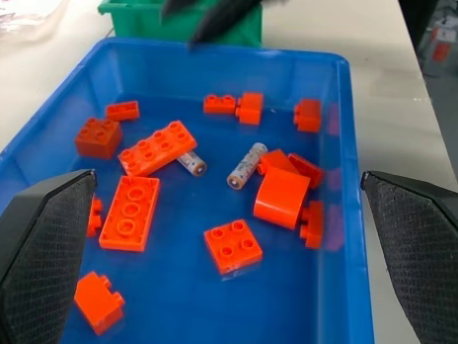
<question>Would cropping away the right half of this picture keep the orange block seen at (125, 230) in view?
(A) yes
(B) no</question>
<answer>(A)</answer>
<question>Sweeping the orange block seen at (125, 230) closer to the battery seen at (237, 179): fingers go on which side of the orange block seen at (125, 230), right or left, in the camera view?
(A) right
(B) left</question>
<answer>(B)</answer>
